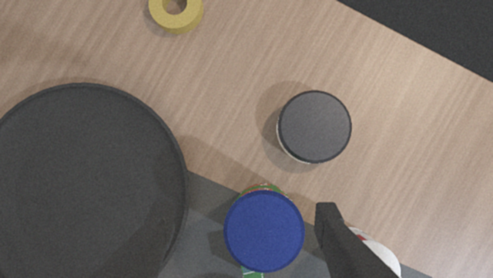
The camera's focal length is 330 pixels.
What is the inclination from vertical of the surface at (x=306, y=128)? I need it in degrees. 90 degrees.
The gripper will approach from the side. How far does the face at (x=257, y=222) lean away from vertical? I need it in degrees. 90 degrees.
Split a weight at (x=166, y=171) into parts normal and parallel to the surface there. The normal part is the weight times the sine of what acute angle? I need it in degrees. 78 degrees.
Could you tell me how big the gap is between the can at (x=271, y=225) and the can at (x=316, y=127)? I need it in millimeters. 39 mm.
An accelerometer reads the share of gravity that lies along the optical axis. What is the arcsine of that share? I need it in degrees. 85 degrees.
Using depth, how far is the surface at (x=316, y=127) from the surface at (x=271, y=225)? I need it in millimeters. 133 mm.
